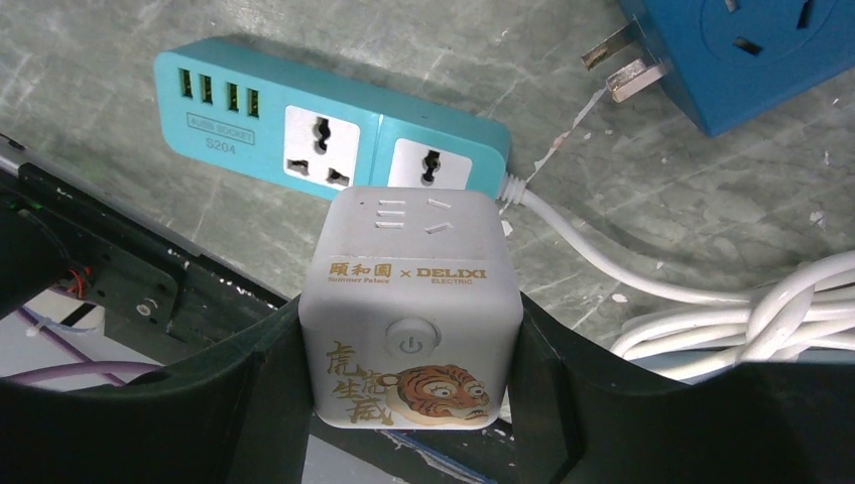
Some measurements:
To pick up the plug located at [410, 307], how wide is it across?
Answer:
Just about 2.1 inches.
